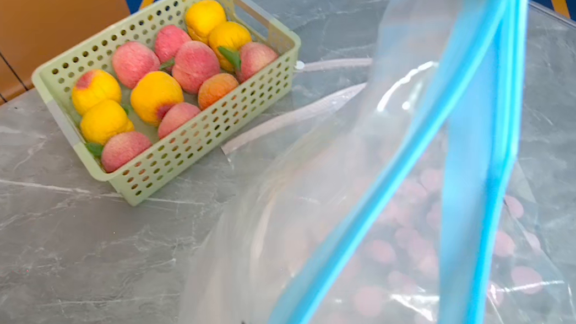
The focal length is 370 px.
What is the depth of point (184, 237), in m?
0.428
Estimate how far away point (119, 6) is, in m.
0.623
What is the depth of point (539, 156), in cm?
45.9
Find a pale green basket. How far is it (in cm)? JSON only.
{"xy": [207, 130], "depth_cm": 45.2}
